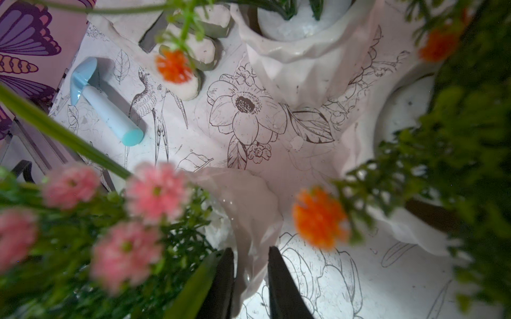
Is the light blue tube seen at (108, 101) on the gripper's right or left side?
left
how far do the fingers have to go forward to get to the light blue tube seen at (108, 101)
around 17.5 cm
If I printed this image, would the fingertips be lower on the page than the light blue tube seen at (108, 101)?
yes
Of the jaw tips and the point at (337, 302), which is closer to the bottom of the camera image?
the point at (337, 302)
